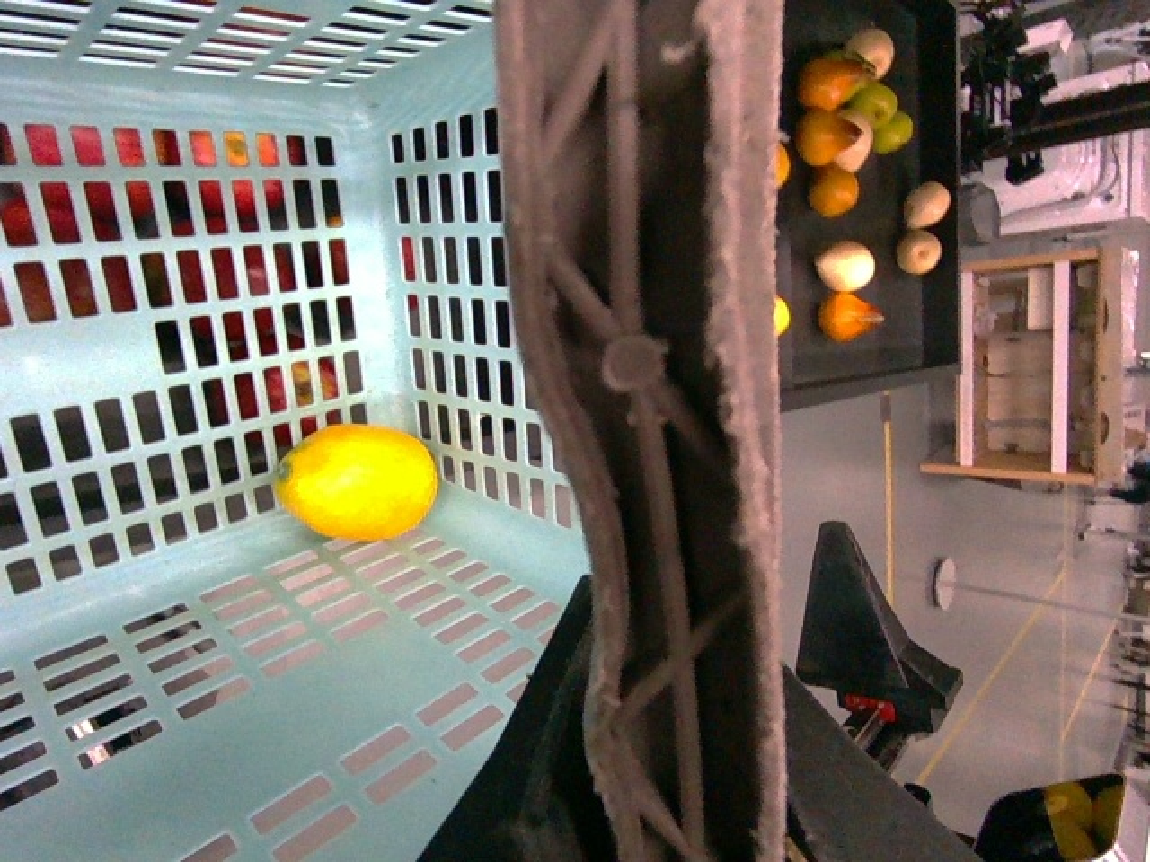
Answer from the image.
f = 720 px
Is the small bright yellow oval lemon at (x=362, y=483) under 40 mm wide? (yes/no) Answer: No.
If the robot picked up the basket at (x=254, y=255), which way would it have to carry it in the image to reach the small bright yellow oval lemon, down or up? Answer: Down.
